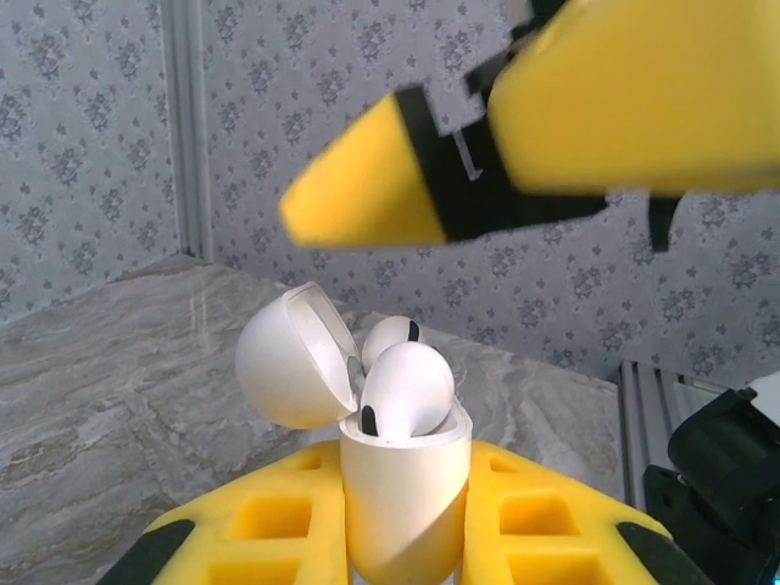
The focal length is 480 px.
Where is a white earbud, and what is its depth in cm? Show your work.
Position in the image: (407, 396)
Endpoints: (366, 381), (451, 403)
Apparent size = √((451 - 366)² + (403 - 381)²) = 88 px
Actual size ≈ 1.4 cm
Depth = focal length × actual size / apparent size = 480 × 1.4 / 88 = 7.6 cm
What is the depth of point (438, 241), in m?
0.181
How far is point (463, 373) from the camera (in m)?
0.591
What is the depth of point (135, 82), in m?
0.683
